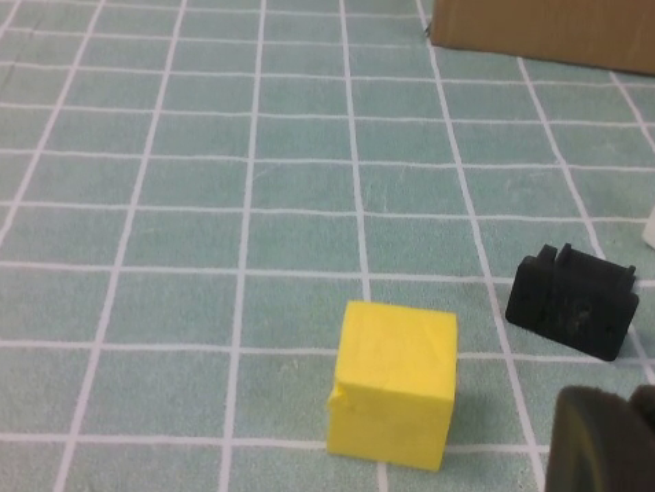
1. Tell me the distance between the camera and the point at <213, 117>.
41.4 centimeters
2. How far away from the viewer does the point at <372, 386> sit?
23.7 centimeters
3. Give me the depth of the point at <223, 135>.
40.2 centimeters
4. closer to camera: the point at <589, 448> or the point at <250, 320>?
the point at <589, 448>
5. What's the camera's distance to the point at <565, 256>?
30.0 centimeters
6. Tell me the distance between the camera and the point at <429, 276>.
32.7 centimeters
7. what's the real distance the point at <589, 448> to the point at <429, 276>
23.1 centimeters
